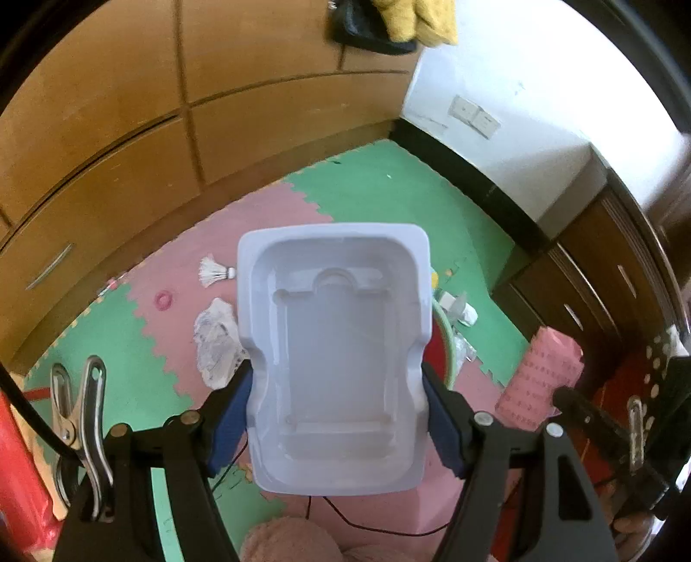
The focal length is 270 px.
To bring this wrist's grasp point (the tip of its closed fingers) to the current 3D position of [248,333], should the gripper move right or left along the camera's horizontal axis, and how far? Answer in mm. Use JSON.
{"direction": "left", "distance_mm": 33}

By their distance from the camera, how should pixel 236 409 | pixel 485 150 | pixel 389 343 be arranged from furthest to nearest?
pixel 485 150
pixel 389 343
pixel 236 409

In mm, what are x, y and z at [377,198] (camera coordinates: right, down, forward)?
(127, -291, 766)

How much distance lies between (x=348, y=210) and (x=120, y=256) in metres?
0.615

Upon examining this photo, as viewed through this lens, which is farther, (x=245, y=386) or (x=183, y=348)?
(x=183, y=348)

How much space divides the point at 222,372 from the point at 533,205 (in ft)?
3.422

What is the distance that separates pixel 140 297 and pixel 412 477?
655 millimetres

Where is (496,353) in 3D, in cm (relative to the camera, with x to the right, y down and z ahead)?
(42.6, 15.6, 59.6)

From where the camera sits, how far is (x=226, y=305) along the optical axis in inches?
18.66

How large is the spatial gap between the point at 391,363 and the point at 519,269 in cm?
66.8

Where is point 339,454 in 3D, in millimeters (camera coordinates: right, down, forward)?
(2, 73, 106)

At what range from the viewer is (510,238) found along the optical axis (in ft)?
2.738

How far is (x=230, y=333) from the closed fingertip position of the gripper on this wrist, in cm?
38.6

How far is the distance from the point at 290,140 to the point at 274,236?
0.622 meters

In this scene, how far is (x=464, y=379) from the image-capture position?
54.8cm

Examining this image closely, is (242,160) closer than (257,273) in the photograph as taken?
No

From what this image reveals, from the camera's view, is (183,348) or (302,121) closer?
(183,348)

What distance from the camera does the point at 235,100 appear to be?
38.0 cm

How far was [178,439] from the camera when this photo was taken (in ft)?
0.203

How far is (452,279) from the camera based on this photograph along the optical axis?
67.8 cm

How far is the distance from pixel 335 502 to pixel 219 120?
0.766m

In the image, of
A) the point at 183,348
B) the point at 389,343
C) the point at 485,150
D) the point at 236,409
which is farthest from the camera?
the point at 485,150

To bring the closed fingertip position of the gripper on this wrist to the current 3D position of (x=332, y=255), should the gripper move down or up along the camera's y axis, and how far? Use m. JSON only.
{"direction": "up", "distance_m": 0.050}

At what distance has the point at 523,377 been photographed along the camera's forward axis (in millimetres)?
173

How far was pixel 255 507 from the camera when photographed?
0.371m

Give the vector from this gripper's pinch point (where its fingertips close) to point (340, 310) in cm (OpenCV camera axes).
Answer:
(0.3, -2.8, -1.5)

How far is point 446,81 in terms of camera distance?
0.637 metres
